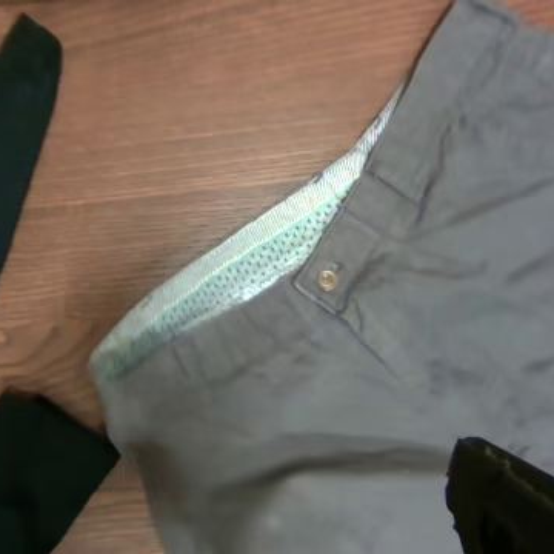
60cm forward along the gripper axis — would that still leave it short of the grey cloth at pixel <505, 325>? no
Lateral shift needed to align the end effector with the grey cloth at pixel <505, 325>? 22cm right
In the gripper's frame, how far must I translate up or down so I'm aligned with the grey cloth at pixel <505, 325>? 13cm down
